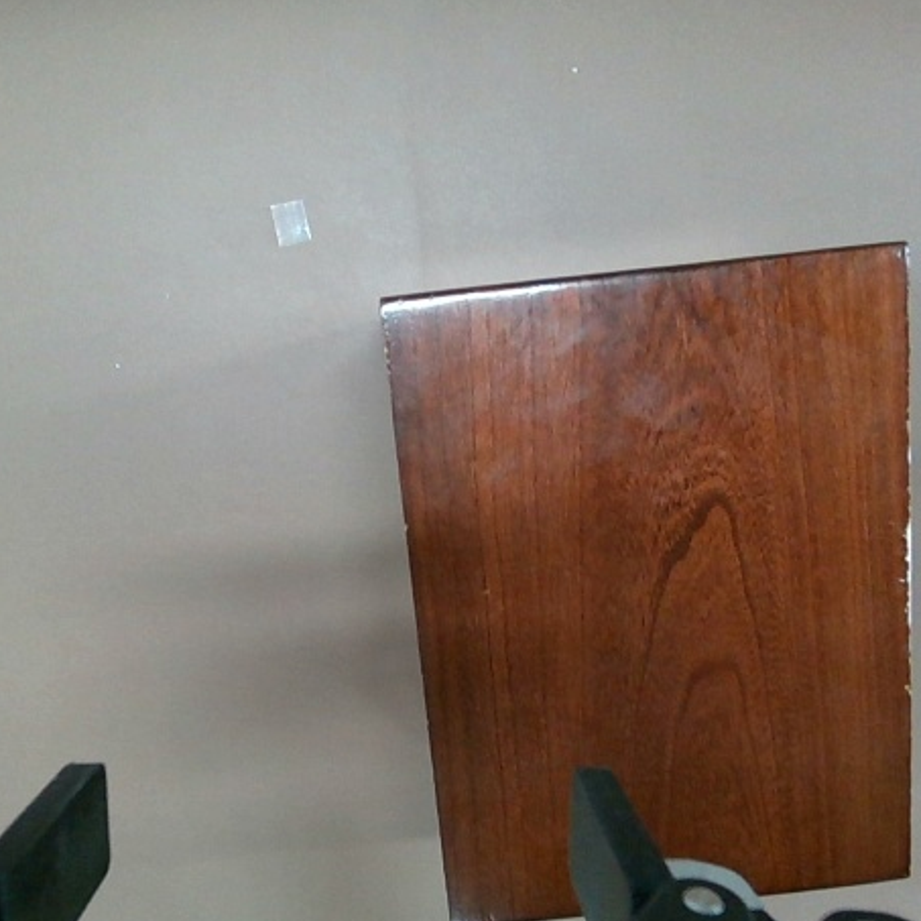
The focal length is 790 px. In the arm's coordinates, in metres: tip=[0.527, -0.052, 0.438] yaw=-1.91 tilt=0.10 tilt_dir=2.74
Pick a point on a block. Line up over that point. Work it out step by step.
Block: pixel (653, 460)
Spot straight below the gripper: (380, 462)
Gap right in the image ~ 0.140 m
Gap up in the image ~ 0.030 m
Image right, in the arm's axes = (cos(yaw), sin(yaw)) = (cos(-1.91), sin(-1.91)) = (-0.333, -0.943)
Image up, in the arm's axes = (-sin(yaw), cos(yaw)) = (0.943, -0.333)
Move = gap right * image right + gap up * image up = 0.140 * (-0.333, -0.943) + 0.030 * (0.943, -0.333) = (-0.018, -0.142) m
Target = tip + move = (0.527, -0.052) + (-0.018, -0.142) = (0.509, -0.194) m
Length of the move = sqrt((-0.018)**2 + (-0.142)**2) = 0.143 m
Lined up to begin with (within 0.02 m)? 0.143 >= 0.02, so no
